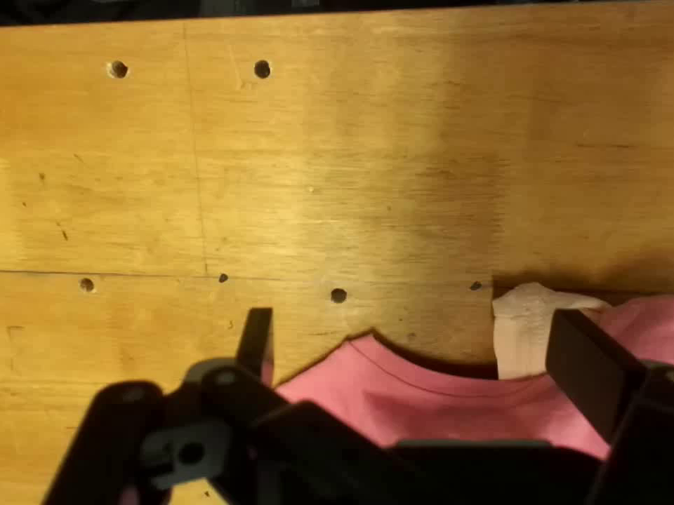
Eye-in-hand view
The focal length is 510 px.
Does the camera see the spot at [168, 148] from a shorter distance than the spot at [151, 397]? Nope
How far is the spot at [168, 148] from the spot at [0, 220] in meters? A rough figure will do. 0.12
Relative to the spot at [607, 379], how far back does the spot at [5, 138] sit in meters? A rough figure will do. 0.18
